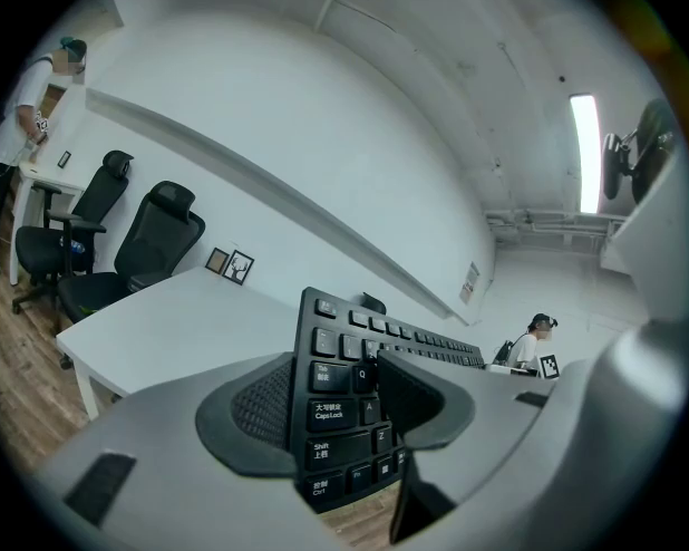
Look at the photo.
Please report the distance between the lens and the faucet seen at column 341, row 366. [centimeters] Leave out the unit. Not in this picture.
